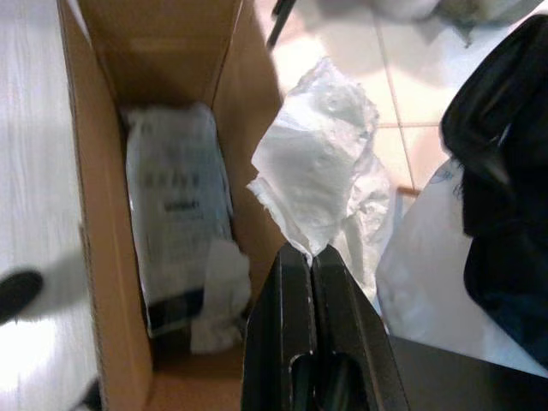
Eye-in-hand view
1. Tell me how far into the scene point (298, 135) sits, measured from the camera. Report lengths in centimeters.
9.8
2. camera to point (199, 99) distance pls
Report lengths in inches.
21.7
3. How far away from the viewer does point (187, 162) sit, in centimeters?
53.0
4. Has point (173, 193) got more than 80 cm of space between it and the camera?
No
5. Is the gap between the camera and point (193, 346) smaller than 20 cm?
No
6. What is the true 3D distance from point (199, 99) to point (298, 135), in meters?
0.492
